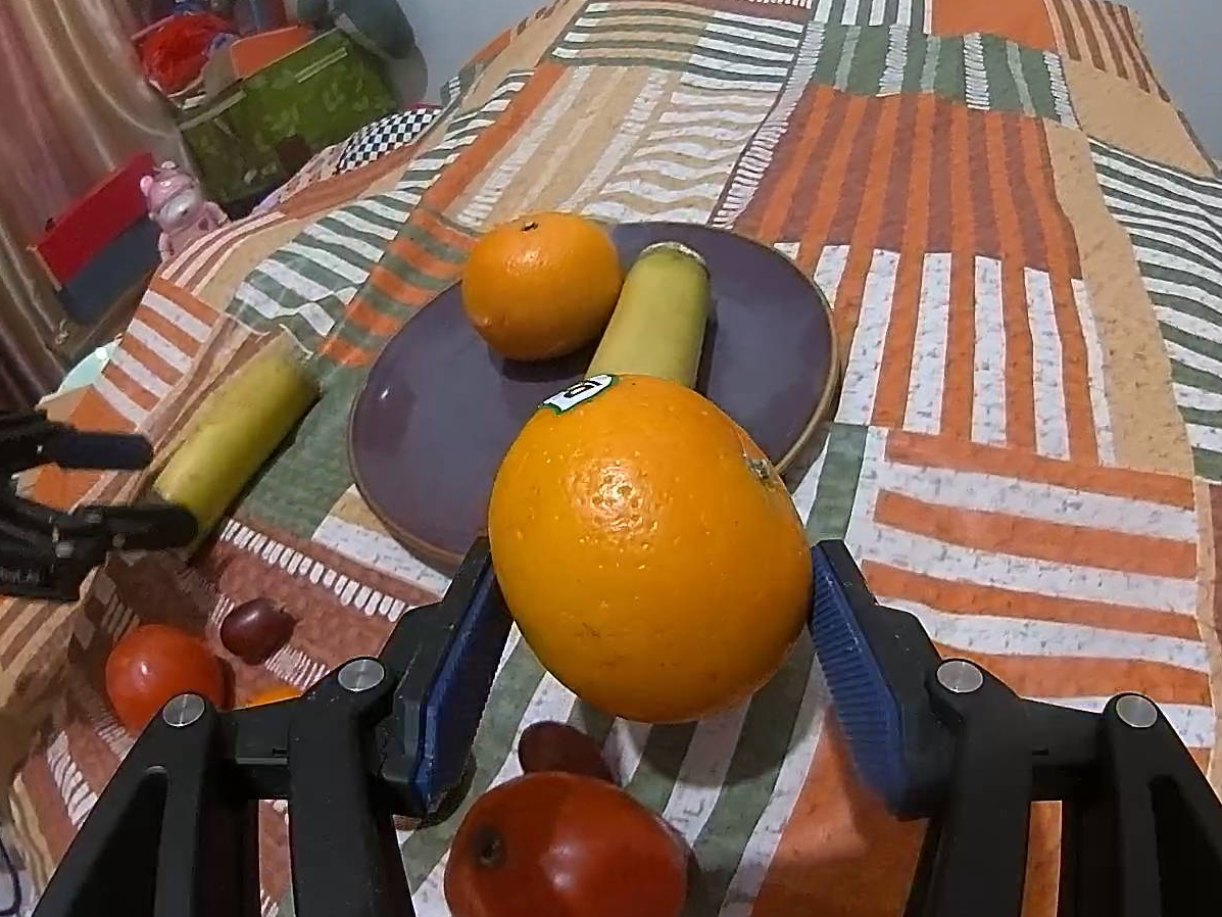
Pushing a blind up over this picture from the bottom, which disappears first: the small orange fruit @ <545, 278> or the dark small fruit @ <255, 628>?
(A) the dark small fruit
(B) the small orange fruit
(A)
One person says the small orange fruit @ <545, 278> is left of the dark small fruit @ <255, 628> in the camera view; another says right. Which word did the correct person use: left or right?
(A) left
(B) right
(B)
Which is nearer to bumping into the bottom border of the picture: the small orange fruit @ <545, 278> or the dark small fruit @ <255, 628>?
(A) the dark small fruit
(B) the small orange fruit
(A)
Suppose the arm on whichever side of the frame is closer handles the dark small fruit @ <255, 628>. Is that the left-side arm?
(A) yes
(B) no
(A)
